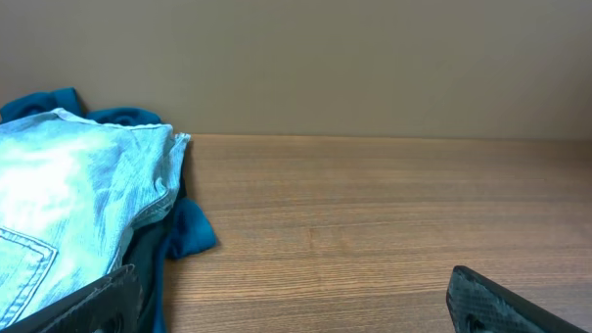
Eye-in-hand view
### Figure out whether point 430,184 or point 113,243 is nearer the camera.
point 113,243

### Give the 3D distance separating point 225,33 and point 458,313.
roughly 53.0 cm

### ok so point 355,259 and point 225,33, which one is further away from the camera in this shot
point 225,33

### Relative to the camera, is point 458,313 nearer than point 415,261? Answer yes or no.
yes

